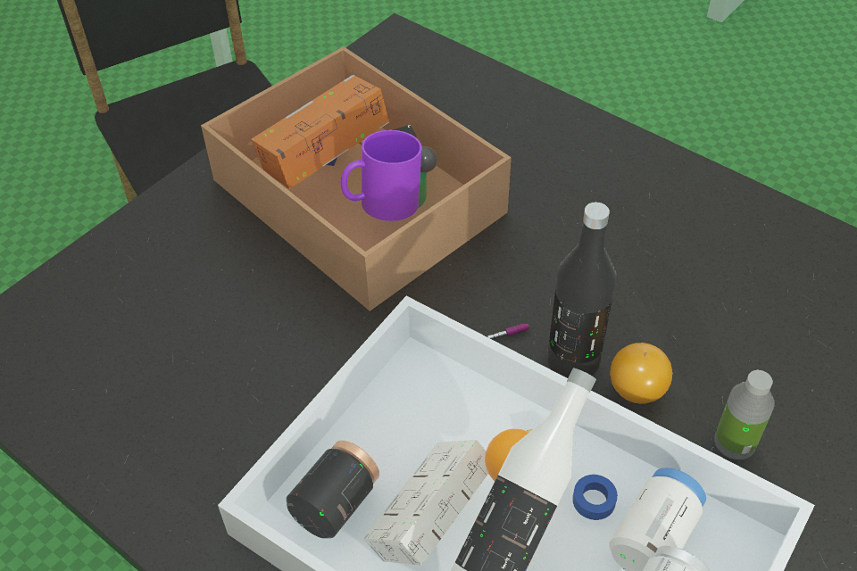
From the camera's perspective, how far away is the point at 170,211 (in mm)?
1670

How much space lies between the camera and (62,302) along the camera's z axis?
154.6 cm

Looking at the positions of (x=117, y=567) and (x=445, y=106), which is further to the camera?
(x=117, y=567)

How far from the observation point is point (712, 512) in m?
1.297

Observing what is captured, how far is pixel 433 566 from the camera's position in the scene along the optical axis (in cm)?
125.4

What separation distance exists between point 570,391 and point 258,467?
1.318 feet

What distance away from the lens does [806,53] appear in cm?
343.7

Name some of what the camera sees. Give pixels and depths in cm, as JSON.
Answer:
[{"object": "mug", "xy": [387, 180], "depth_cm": 151.1}, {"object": "plug", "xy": [511, 331], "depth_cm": 148.5}]

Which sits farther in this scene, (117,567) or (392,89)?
(117,567)

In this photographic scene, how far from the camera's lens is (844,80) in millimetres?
3337

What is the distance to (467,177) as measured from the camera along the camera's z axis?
5.509 feet

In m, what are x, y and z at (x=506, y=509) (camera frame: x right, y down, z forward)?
(0.087, 0.251, 1.134)

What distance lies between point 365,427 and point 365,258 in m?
0.239

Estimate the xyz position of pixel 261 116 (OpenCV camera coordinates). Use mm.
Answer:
(-281, -284, 1703)

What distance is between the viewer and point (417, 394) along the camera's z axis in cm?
142.2

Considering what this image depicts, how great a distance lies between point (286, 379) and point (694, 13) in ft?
8.764

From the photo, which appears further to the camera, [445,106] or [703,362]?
[445,106]

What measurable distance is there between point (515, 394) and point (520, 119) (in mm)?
599
